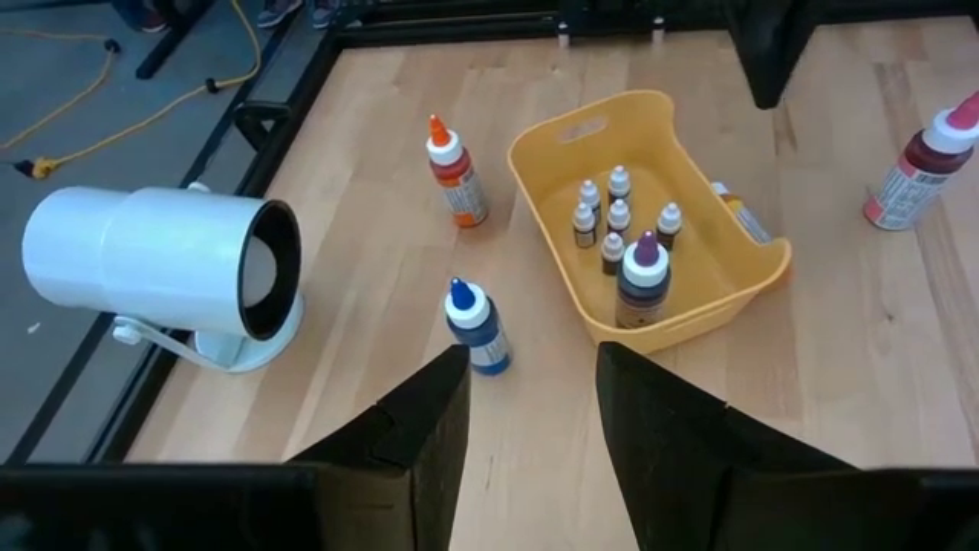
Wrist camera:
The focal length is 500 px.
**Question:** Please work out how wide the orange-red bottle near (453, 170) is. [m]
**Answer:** 0.032 m.

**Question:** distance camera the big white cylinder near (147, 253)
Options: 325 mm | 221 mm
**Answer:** 325 mm

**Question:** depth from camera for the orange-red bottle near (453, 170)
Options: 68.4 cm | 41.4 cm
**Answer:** 41.4 cm

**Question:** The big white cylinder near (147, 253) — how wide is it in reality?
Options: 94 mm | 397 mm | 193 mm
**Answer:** 94 mm

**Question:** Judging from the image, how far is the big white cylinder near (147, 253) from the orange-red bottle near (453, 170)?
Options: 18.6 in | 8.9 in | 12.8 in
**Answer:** 8.9 in

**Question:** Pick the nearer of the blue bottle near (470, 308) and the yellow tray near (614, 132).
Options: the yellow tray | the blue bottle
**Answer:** the blue bottle

